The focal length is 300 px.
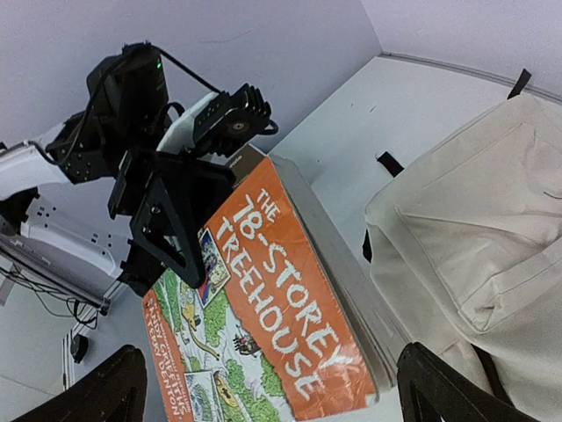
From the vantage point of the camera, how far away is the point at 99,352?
24.48 inches

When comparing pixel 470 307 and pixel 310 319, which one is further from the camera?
pixel 470 307

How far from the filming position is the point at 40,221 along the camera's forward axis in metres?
0.384

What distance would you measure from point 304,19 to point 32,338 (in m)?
1.282

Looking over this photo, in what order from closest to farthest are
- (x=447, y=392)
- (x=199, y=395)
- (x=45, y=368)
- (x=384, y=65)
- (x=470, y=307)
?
(x=447, y=392) → (x=199, y=395) → (x=470, y=307) → (x=384, y=65) → (x=45, y=368)

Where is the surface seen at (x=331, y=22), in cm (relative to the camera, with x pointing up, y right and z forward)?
(47.5, 14.3, 65.1)

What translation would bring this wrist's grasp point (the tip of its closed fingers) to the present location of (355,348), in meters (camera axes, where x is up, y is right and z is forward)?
(-0.003, 0.030, 0.015)

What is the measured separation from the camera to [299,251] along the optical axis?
0.134 m

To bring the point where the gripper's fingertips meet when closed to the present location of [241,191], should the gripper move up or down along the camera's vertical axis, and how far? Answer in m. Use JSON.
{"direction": "up", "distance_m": 0.062}

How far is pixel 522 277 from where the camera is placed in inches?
8.32

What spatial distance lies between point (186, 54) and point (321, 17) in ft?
1.138

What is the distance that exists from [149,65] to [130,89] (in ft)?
0.082

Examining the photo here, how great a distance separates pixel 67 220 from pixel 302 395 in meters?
0.470

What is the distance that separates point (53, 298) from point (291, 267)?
93.2 centimetres

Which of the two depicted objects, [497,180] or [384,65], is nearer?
[497,180]

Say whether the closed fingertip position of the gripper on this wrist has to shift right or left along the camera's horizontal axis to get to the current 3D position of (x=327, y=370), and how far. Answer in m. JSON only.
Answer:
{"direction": "right", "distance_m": 0.020}

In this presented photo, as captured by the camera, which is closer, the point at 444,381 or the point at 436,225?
the point at 444,381

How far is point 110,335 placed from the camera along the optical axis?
2.092 ft

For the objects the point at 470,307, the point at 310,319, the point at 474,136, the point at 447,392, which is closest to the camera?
the point at 447,392

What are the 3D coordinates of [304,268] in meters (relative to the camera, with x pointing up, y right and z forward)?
(-0.025, 0.013, 0.131)

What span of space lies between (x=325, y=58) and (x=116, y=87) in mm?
618

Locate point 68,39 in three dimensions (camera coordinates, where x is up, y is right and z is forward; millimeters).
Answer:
(323, -386, 413)

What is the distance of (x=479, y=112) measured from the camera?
447 millimetres

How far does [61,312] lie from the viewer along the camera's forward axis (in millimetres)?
755

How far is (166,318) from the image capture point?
213 mm

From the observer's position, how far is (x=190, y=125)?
0.674 ft

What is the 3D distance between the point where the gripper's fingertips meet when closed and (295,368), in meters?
0.041
